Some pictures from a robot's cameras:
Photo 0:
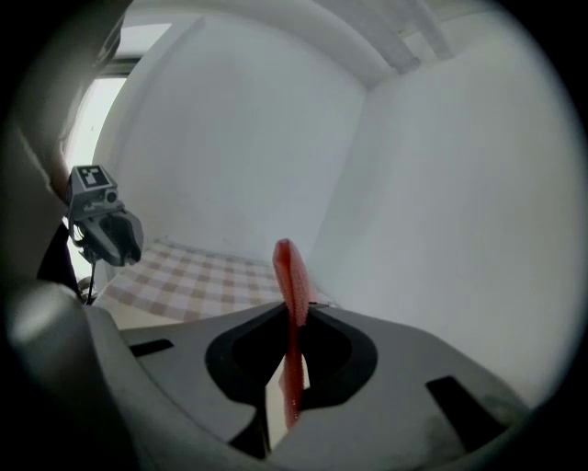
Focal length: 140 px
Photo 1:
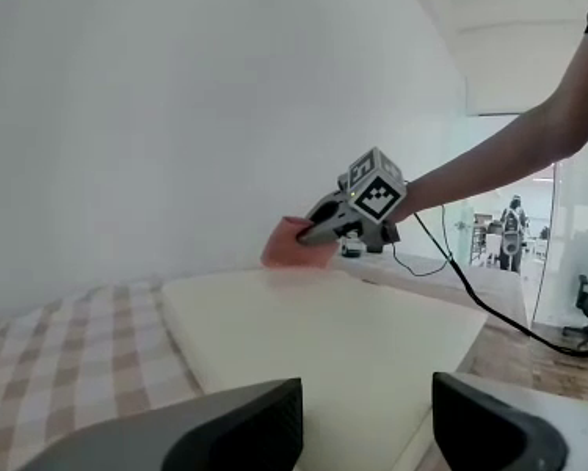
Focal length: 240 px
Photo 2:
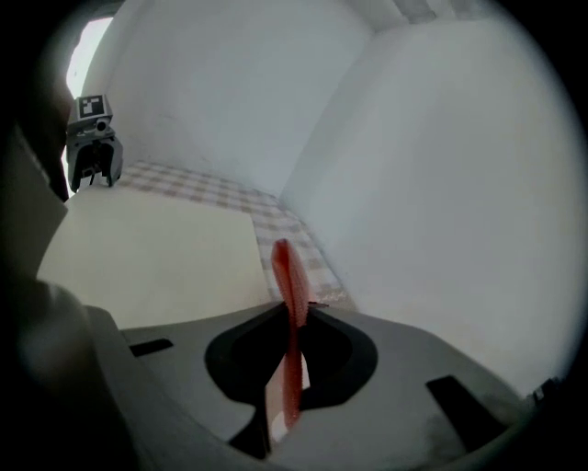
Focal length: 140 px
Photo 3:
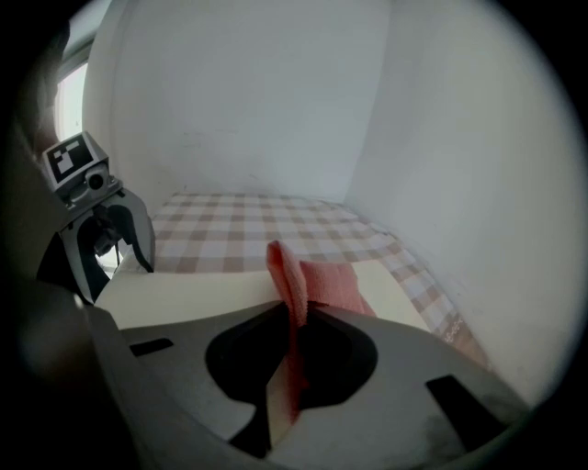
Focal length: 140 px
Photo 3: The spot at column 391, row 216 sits 41.4 centimetres from the camera.
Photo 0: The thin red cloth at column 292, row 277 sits 10.2 centimetres from the camera.
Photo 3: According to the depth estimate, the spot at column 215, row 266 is 19.7 centimetres from the camera.
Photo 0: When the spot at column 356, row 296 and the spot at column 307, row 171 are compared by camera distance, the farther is the spot at column 307, row 171.
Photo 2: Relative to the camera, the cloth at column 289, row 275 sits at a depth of 10.1 centimetres.
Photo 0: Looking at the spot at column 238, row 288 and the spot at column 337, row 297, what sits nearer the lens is the spot at column 238, row 288.
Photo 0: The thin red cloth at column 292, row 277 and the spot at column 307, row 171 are 58.8 centimetres apart.
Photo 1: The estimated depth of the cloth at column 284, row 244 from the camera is 42.5 centimetres.
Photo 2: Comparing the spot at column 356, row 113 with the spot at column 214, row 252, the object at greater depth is the spot at column 356, row 113.
